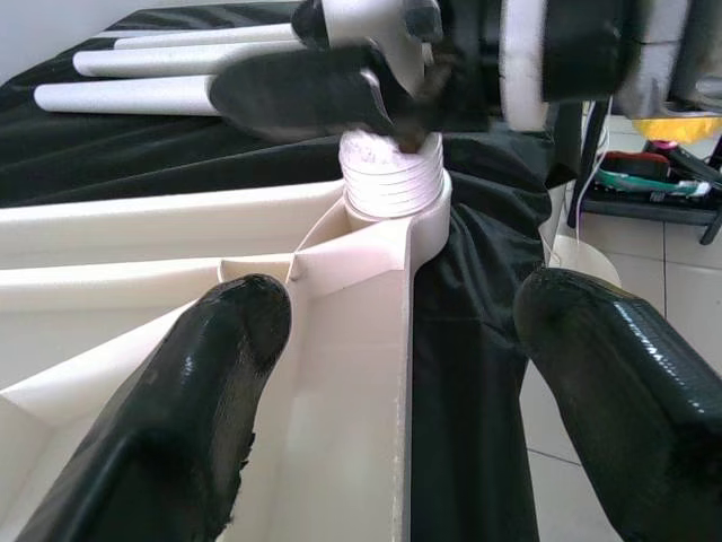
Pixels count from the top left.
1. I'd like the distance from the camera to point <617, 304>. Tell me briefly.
7.2 centimetres.
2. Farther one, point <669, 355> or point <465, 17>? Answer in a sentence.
Point <465, 17> is farther.
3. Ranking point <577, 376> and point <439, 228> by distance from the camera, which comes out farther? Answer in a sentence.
That's point <439, 228>.
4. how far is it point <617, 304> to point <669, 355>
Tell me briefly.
1.2 centimetres or so.
